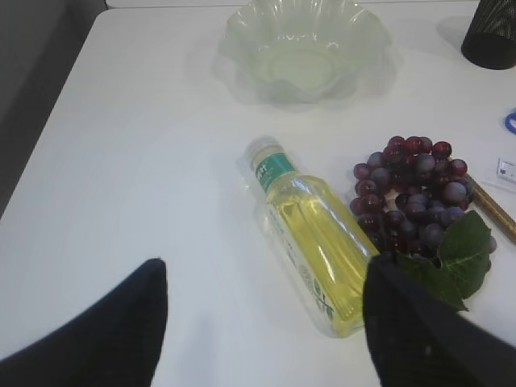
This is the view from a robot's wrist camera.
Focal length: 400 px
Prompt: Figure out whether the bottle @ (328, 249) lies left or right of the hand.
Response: Right

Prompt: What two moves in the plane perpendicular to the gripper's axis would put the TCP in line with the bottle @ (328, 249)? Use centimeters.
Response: Right: 5.3 cm, then down: 9.5 cm

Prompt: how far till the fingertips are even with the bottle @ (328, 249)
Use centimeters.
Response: 17.9 cm

